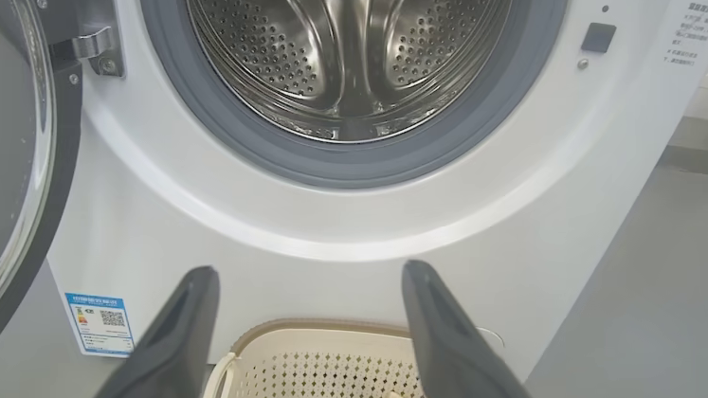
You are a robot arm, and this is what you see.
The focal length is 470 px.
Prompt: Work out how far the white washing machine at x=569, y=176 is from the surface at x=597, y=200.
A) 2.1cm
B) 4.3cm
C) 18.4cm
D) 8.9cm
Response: B

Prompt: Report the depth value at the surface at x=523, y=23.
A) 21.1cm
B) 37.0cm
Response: B

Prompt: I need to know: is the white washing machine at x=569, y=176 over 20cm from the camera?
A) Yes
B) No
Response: A

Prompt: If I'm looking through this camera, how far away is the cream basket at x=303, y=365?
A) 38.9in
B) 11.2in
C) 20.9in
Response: C

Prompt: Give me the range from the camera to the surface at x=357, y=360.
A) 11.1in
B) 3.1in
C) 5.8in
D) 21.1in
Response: D

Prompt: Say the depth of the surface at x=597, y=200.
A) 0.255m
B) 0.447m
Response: B

